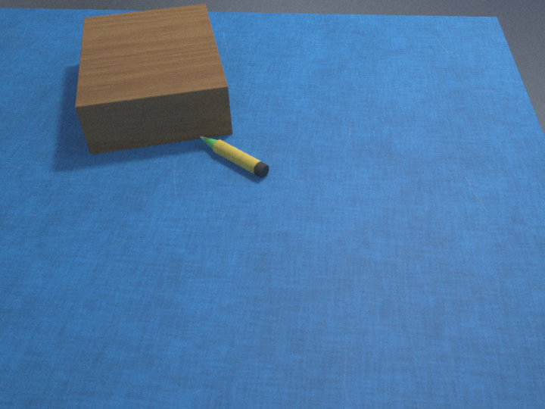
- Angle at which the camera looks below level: 43 deg
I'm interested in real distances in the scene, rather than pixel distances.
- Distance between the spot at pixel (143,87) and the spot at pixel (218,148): 111 mm
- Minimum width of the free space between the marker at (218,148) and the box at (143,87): 6 mm
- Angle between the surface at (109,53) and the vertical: 90 deg
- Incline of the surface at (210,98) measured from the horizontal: 90 deg
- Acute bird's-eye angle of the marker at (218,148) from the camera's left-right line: 41 deg
